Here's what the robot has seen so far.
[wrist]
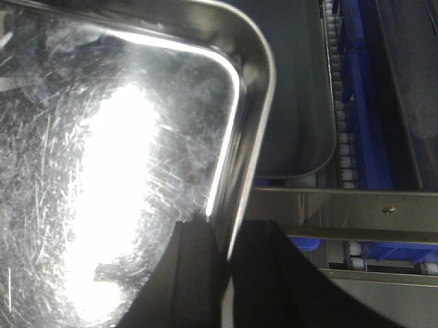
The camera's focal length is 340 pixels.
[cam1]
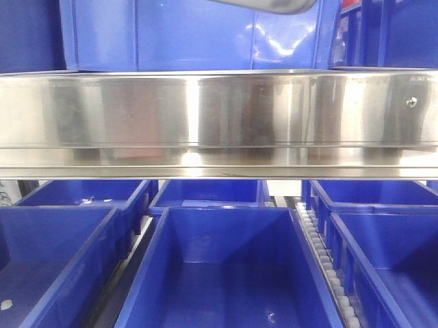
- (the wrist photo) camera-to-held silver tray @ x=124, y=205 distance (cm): 14.4
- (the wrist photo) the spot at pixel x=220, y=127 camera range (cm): 15.4
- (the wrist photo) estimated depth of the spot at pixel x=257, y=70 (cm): 14.8
